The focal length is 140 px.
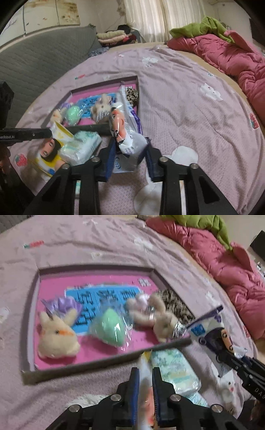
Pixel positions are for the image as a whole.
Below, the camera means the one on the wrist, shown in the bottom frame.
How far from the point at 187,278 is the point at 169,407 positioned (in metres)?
0.468

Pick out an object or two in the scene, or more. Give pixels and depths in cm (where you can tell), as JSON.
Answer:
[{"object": "green wrapped sponge", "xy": [110, 328], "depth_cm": 17.4}, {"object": "shallow box", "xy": [29, 323]}, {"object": "cream bunny plush", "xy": [56, 334], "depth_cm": 14.4}, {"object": "yellow-and-white soft packet", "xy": [145, 411], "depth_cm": 9.9}, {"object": "beige plush", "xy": [159, 319], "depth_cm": 21.6}]

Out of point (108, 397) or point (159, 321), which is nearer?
point (108, 397)

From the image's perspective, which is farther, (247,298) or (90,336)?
(247,298)

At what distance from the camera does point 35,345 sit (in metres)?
0.155

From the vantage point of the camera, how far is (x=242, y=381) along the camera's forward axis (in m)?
0.247

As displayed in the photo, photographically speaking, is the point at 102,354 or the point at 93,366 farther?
the point at 102,354

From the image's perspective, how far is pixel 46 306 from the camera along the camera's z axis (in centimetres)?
17.1

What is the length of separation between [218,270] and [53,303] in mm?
834

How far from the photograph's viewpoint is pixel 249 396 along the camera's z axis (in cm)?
24.3

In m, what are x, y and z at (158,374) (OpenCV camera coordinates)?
(0.020, 0.041, 0.100)

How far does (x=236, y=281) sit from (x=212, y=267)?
174 millimetres

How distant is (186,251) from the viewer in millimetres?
791

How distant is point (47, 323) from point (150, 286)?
259mm

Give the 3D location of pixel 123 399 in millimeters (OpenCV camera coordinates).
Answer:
(-7, 48, 75)

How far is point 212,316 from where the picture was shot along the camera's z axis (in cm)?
17.0

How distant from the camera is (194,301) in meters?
0.366

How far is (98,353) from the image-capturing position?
18.3 centimetres
